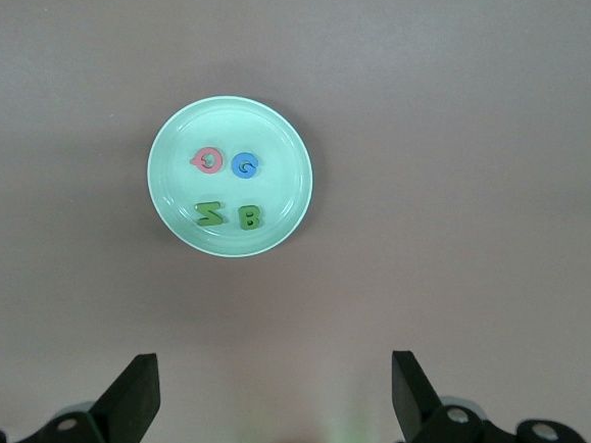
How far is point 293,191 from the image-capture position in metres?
0.498

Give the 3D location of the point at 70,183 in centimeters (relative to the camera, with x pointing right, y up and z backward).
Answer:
(-28.7, 4.9, -50.5)

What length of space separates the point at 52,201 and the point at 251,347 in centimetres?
33.6

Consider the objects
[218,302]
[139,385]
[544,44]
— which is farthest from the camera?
[218,302]

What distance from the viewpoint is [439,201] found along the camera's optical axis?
0.509 metres

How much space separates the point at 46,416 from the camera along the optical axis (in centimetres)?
63.0

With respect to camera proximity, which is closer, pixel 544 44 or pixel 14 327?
pixel 544 44

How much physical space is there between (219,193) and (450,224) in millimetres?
304

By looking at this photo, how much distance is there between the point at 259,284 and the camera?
55.0 centimetres

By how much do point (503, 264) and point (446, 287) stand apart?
0.272ft

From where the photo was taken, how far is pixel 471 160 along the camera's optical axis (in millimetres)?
491

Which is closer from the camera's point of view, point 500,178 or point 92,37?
point 92,37

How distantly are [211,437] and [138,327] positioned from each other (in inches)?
8.92

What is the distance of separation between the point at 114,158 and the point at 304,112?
0.800 feet

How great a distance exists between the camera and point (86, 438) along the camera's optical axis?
0.099 m

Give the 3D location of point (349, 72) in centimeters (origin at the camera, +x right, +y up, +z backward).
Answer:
(6.4, 17.4, -45.9)

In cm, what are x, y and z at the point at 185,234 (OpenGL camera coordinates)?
(-13.9, -1.6, -50.3)

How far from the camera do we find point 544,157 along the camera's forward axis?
0.488 metres

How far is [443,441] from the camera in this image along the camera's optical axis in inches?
3.71

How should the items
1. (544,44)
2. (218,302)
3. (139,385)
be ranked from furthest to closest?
1. (218,302)
2. (544,44)
3. (139,385)

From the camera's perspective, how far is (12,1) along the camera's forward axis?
1.437ft

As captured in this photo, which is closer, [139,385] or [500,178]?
[139,385]

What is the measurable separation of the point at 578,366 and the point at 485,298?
19.9cm
